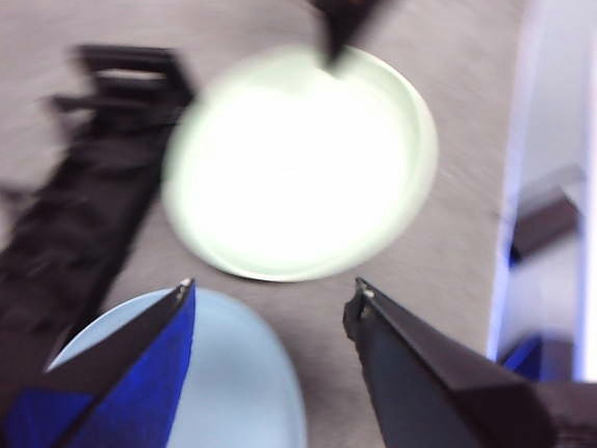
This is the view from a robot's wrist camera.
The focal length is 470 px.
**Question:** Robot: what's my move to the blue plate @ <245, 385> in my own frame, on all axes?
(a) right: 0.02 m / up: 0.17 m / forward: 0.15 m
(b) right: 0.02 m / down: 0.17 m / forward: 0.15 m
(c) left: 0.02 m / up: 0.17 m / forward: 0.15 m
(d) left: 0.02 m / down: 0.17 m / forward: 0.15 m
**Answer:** d

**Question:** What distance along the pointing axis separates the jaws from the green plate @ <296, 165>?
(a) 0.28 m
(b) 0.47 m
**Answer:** a

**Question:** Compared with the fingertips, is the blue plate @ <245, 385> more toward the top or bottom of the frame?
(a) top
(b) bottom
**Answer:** b

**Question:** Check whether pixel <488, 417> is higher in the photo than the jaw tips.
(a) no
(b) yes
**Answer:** a

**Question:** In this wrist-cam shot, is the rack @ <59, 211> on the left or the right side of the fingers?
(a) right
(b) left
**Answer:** b

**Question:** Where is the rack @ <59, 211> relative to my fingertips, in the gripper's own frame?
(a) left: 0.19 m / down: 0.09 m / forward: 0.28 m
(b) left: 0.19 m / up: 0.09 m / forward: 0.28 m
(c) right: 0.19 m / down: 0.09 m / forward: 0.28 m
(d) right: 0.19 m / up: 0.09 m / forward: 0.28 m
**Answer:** a

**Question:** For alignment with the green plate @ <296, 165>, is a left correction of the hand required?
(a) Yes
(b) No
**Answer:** b

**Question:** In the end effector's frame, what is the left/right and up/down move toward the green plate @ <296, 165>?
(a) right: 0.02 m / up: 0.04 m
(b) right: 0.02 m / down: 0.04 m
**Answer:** b

